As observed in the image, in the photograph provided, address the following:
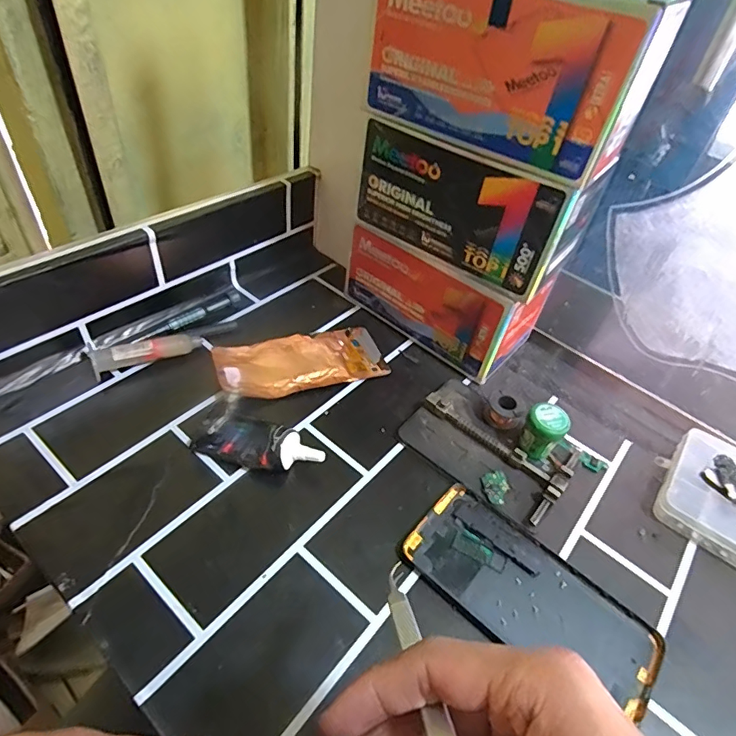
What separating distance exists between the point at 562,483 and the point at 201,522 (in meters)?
0.264

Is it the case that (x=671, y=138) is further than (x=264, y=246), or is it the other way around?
(x=264, y=246)

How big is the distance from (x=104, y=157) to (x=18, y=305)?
441 millimetres

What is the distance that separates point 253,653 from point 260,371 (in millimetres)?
218

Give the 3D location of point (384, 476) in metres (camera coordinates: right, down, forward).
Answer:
(0.013, 0.084, 0.372)

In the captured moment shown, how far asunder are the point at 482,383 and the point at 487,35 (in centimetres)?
26.7

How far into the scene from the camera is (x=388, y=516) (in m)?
0.347

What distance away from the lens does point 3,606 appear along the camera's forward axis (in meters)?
0.858

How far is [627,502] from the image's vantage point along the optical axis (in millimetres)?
382

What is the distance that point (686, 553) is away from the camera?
35.6cm

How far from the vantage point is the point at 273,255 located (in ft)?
1.743

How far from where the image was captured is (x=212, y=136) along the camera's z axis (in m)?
0.853

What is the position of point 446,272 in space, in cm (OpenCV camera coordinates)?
(6.7, -8.1, 41.0)

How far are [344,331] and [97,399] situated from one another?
0.223m

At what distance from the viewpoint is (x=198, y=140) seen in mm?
840

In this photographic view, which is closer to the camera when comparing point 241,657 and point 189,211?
point 241,657

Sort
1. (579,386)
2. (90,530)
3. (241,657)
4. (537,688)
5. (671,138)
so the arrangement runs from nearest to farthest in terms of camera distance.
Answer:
(537,688)
(241,657)
(90,530)
(671,138)
(579,386)

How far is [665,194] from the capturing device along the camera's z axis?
14.64 inches

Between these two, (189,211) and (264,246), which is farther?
(264,246)

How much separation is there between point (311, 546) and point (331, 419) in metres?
0.111

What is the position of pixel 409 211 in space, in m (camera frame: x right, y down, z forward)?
(0.034, -0.129, 0.397)

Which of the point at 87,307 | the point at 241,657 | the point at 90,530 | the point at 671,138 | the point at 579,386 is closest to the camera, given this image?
the point at 241,657

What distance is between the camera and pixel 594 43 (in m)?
0.265
